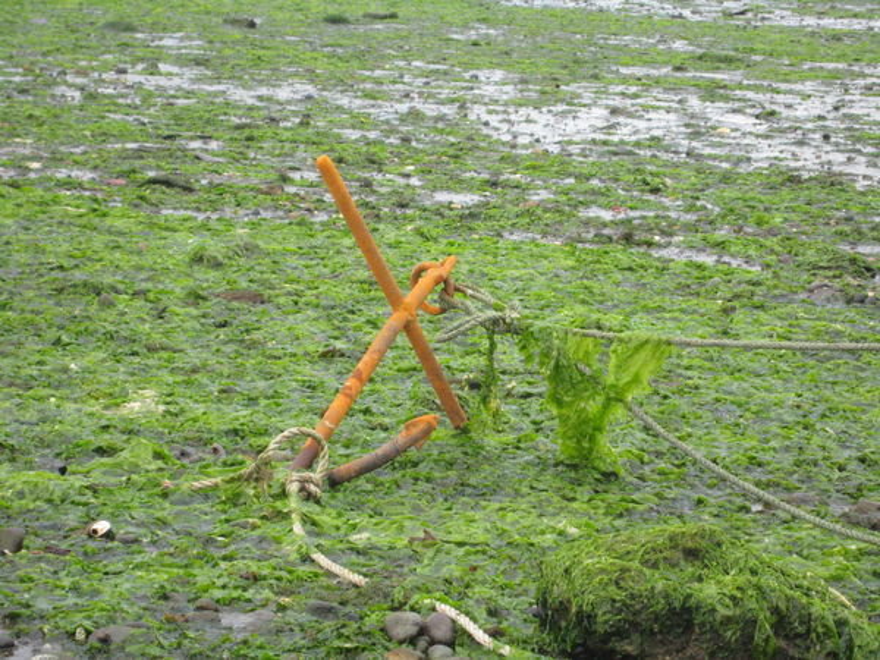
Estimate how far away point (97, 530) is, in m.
8.773
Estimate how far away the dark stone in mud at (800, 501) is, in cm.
1016.4
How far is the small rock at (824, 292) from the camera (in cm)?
1598.4
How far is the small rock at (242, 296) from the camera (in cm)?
1500.0
